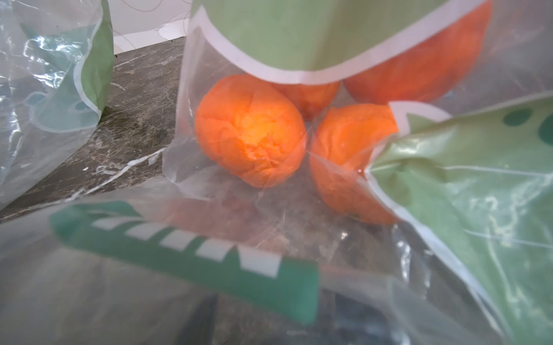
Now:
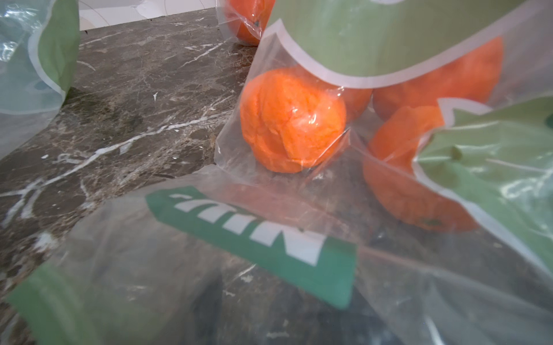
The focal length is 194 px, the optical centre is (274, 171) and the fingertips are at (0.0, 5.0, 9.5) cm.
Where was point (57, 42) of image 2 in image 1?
[96, 68]
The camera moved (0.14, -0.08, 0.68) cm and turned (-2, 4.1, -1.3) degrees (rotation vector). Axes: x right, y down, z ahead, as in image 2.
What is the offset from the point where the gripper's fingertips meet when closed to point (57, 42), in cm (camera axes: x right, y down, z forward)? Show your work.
Match in image 1: (96, 68)
Lens distortion: small
Without the rotation = (96, 68) rotated by (2, -4.1, 1.3) degrees = (67, 47)
Disparity in x = 67 - 57 = 10 px
Pixels from centre = 67 - 274 = -207 px
Depth = (focal length * move right - pixels from centre * move ahead) / disparity = (194 * 0.14 - (-207) * 0.68) / 10 = (27.16 - (-140.76)) / 10 = 167.92 / 10 = 16.8 cm
Right of the camera: about -18.9 cm
Down from the camera: about -10.6 cm
From the fingertips = (right, down, depth) - fingertips = (-18.9, -10.6, 16.8) - (0.0, 5.0, 9.5) = (-18.9, -15.6, 7.3) cm
Between the fingers? no
